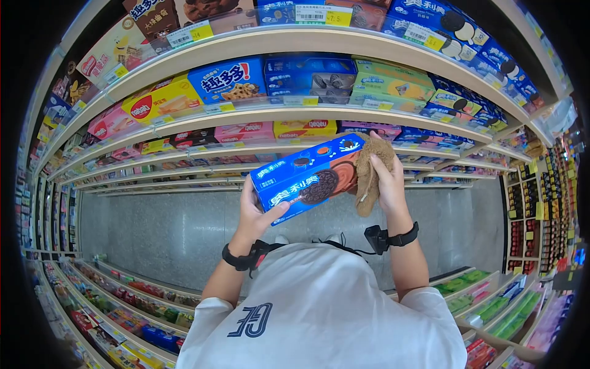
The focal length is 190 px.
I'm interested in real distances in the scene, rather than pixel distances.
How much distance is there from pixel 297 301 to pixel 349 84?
0.420 m

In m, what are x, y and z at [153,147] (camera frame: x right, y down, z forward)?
(-0.587, -0.184, 0.548)

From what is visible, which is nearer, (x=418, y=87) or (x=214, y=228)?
(x=418, y=87)

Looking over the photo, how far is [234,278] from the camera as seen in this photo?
0.333 m

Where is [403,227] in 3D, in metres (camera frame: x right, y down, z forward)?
(0.186, 0.060, 0.319)

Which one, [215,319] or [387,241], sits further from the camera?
[387,241]

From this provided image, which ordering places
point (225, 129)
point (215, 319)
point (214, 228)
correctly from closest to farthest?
1. point (215, 319)
2. point (225, 129)
3. point (214, 228)

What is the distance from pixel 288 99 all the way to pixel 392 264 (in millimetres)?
427

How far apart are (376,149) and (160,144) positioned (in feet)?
2.410

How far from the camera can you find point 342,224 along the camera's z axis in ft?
4.596

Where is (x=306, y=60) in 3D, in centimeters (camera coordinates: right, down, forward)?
(0.3, -27.3, 31.6)

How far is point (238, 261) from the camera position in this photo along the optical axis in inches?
12.93

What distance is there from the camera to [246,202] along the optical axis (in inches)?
12.10

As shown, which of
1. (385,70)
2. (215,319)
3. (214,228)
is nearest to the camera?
(215,319)

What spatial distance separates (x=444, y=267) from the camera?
1.394 m

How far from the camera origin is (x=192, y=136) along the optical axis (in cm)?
52.8

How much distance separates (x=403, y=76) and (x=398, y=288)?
0.477 m

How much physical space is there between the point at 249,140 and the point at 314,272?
46.1 centimetres

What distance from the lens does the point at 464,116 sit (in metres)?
0.389

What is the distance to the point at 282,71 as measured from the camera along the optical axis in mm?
313

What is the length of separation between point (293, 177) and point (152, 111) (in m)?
0.431

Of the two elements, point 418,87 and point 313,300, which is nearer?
point 313,300

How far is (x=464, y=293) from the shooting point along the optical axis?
0.920m
